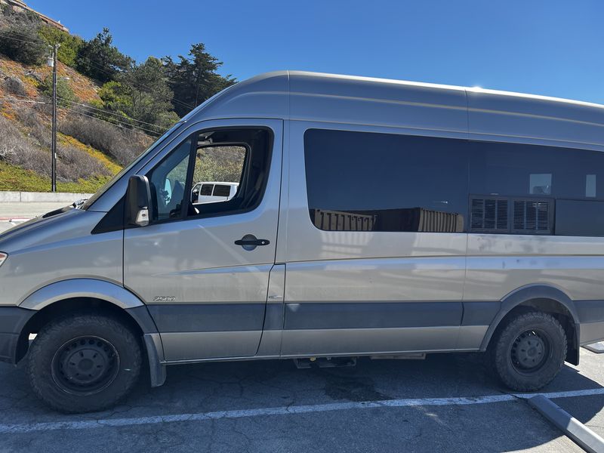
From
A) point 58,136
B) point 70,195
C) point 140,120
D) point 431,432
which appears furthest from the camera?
point 140,120

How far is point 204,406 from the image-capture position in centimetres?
346

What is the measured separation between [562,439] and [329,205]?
251 centimetres

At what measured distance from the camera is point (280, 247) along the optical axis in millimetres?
3293

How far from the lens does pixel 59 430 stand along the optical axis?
9.95 ft

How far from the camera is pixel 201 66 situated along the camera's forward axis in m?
48.6

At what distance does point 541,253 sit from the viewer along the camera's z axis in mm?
3801

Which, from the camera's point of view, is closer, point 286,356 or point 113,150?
point 286,356

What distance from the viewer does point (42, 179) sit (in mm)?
27469

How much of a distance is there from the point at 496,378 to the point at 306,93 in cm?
315

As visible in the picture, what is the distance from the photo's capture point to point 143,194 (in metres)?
3.03

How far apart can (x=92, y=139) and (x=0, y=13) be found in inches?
798

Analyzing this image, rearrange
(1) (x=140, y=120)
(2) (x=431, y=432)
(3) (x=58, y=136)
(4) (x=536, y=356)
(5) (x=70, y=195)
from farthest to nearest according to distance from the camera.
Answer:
(1) (x=140, y=120)
(3) (x=58, y=136)
(5) (x=70, y=195)
(4) (x=536, y=356)
(2) (x=431, y=432)

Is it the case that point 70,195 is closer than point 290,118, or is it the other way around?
point 290,118

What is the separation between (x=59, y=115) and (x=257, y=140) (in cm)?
3925

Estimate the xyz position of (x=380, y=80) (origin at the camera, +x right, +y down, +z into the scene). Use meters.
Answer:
(0.67, -1.25, 3.61)

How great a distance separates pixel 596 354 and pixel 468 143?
11.5ft

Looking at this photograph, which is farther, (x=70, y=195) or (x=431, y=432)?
(x=70, y=195)

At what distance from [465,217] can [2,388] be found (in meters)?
4.23

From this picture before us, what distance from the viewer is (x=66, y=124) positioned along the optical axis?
35562mm

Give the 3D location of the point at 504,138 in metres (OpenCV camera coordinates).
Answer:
(1.81, -0.79, 3.77)

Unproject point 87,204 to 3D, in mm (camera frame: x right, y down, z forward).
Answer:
(-1668, -173, 3275)

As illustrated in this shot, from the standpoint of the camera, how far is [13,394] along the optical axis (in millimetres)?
3506
